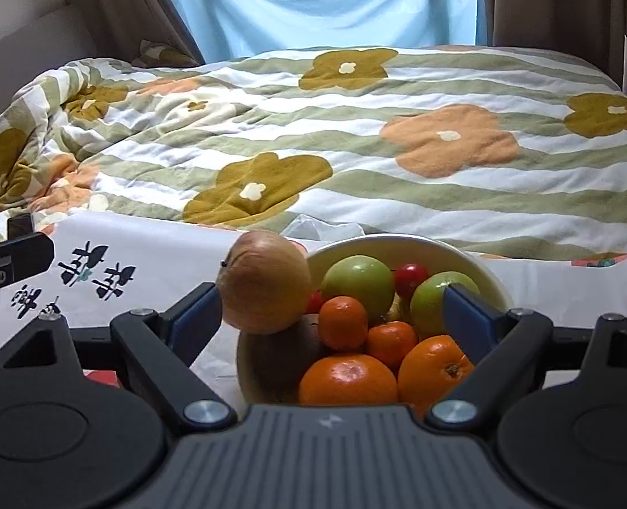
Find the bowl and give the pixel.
(429,251)

